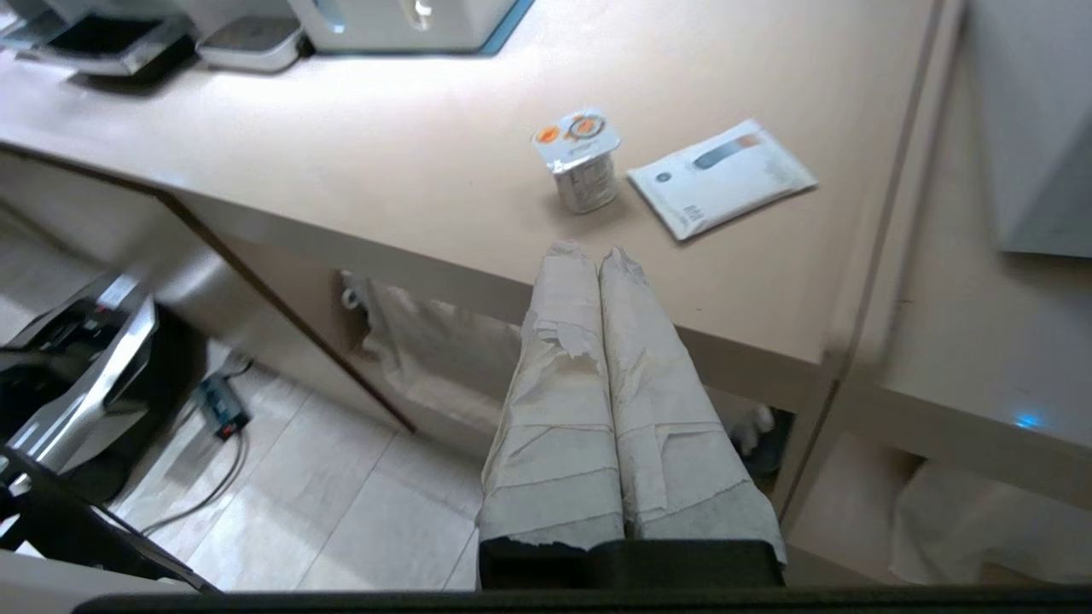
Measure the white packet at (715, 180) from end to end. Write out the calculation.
True span ≈ 12.3 cm
Opposite edges: (653, 207), (787, 150)
Span in pixels = √((787 − 653)² + (207 − 150)²) = 146 px
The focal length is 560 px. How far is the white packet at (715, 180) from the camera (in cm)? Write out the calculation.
Depth = focal length × true span ÷ span in pixels = 560 × 12.3 ÷ 146 = 47.2 cm
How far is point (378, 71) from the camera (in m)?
0.716
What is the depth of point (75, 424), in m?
1.342
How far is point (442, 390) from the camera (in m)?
1.002
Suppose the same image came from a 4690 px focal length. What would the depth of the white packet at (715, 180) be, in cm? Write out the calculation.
Depth = focal length × true span ÷ span in pixels = 4690 × 12.3 ÷ 146 = 395.1 cm
